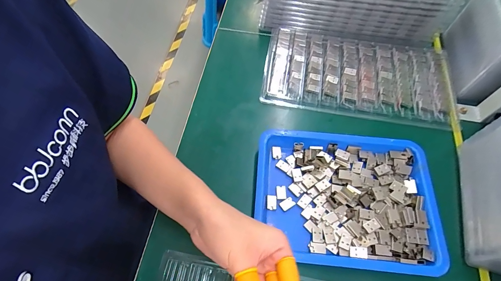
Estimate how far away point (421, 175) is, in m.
0.33
